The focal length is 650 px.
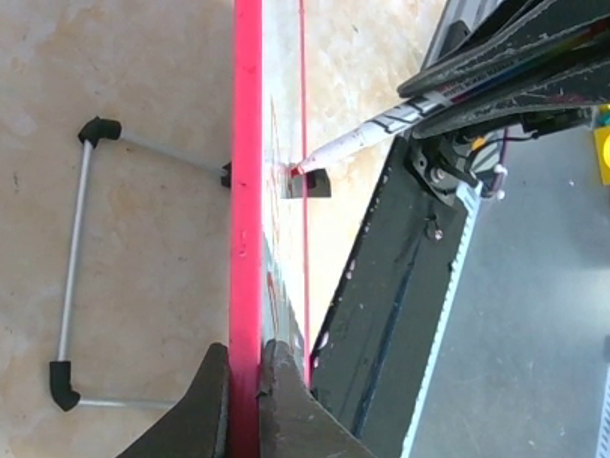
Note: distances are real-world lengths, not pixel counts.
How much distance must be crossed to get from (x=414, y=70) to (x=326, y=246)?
22.3 centimetres

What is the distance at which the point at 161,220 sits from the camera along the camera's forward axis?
0.38 meters

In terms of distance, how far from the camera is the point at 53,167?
0.33 meters

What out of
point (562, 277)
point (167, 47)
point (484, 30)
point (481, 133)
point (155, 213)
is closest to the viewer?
point (484, 30)

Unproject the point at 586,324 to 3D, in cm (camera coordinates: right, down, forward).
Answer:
(34.0, 11.8, 81.3)

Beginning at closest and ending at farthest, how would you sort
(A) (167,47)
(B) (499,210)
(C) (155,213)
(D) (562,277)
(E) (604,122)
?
(C) (155,213) < (A) (167,47) < (B) (499,210) < (D) (562,277) < (E) (604,122)

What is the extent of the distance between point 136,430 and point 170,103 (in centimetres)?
19.5

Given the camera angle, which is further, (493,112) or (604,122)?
(604,122)

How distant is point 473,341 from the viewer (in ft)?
2.02

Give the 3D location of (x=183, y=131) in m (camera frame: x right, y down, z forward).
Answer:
(-0.076, -0.059, 0.401)

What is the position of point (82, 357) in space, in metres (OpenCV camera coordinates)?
(-0.116, 0.067, 0.326)

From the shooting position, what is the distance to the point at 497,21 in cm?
27.0

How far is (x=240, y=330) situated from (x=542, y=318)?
0.67 meters

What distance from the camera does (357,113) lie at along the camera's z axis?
0.54 m

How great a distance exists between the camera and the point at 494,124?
626 millimetres

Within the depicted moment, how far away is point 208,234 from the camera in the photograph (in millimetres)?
403

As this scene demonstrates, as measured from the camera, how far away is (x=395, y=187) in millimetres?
563

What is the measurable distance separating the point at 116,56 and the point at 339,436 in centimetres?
33.3

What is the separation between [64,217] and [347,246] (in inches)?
9.26

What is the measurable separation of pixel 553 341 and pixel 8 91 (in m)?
0.63

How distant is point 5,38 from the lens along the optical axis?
326 millimetres

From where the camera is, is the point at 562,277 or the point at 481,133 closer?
the point at 481,133

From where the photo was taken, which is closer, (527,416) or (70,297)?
(70,297)
